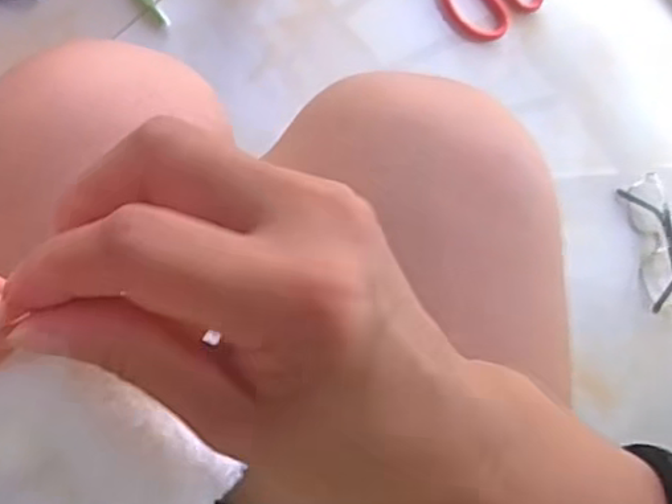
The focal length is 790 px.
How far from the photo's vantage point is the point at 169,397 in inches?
7.25

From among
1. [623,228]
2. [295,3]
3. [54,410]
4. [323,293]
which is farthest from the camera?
[623,228]

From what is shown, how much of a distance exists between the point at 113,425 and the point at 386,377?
8.6 centimetres

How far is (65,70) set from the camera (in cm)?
25.1

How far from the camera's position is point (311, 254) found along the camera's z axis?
0.169m

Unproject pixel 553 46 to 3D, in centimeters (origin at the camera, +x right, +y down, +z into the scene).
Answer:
(20.4, -19.5, 76.1)

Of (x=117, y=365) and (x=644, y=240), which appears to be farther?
(x=644, y=240)

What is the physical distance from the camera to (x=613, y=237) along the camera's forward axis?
2.533 ft

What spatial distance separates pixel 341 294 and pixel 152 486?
0.352ft

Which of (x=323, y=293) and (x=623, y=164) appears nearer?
(x=323, y=293)

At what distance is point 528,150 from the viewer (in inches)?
11.87

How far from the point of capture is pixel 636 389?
0.797 meters

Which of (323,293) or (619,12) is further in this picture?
(619,12)

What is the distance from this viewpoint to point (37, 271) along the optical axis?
0.173 m

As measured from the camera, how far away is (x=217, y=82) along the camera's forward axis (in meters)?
0.664

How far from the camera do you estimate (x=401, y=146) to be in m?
0.287

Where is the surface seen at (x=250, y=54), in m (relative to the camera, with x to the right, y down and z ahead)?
(-0.074, -0.171, 0.668)

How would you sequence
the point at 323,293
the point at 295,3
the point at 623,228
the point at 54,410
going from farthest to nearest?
1. the point at 623,228
2. the point at 295,3
3. the point at 54,410
4. the point at 323,293

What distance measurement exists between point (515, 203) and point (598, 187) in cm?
50.2

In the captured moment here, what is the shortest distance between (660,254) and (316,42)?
36.6cm

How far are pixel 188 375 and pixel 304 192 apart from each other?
0.050 meters

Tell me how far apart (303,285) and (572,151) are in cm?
66.8

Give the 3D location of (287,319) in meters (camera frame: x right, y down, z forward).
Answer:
(-0.010, 0.014, 0.166)
